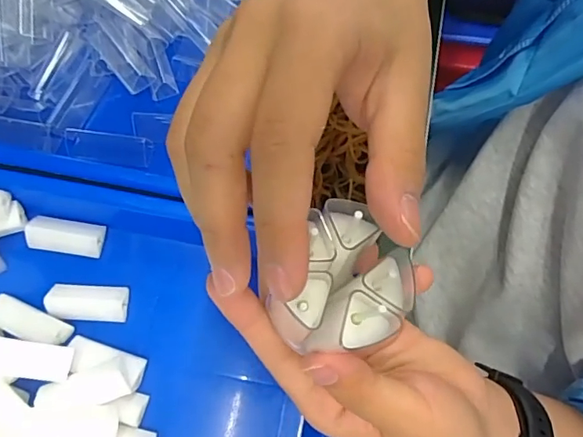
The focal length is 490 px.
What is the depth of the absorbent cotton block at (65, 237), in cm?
31.3
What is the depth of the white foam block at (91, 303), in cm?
29.9
